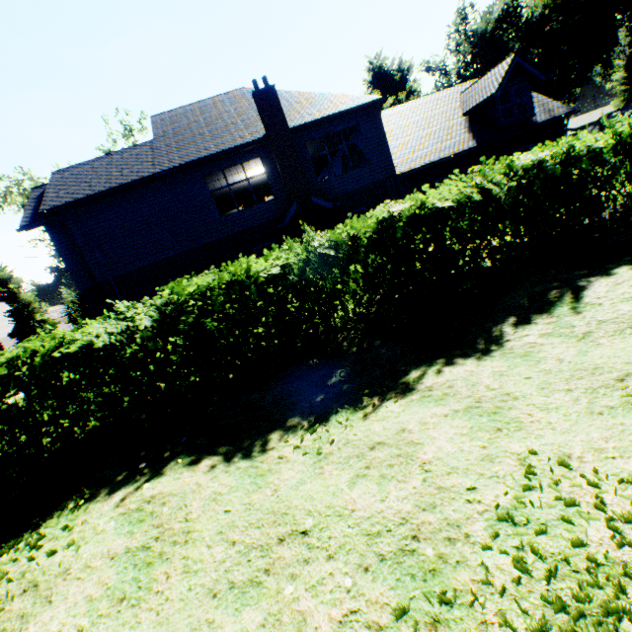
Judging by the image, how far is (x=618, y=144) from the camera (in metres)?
7.11

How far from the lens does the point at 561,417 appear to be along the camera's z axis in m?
3.27

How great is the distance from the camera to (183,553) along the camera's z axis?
3199 millimetres

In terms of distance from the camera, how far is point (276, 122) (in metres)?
14.0

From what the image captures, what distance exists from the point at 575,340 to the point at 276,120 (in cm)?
1418

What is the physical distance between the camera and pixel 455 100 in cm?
1950

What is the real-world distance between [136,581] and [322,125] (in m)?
16.7

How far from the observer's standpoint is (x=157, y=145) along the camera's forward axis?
15.5 m

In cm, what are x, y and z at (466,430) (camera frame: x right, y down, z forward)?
(166, 126, 348)

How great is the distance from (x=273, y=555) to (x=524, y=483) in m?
2.33

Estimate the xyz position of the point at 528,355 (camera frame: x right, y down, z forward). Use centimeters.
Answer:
(301, 57, 447)

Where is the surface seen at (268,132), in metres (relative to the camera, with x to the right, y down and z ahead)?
(-2.13, -8.13, 14.03)

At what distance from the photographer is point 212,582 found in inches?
112

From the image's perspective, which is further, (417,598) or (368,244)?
(368,244)

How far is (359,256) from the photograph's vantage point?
6379mm

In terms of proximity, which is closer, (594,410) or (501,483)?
(501,483)

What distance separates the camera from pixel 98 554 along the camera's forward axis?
3.47 m

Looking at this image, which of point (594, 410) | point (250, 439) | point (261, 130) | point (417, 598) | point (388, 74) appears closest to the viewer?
point (417, 598)

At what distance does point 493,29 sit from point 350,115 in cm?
5282

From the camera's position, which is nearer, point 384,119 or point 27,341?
point 27,341

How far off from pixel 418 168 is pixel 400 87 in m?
42.8

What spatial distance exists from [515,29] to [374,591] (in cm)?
6802

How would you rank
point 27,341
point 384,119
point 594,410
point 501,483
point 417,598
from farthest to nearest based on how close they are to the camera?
point 384,119, point 27,341, point 594,410, point 501,483, point 417,598
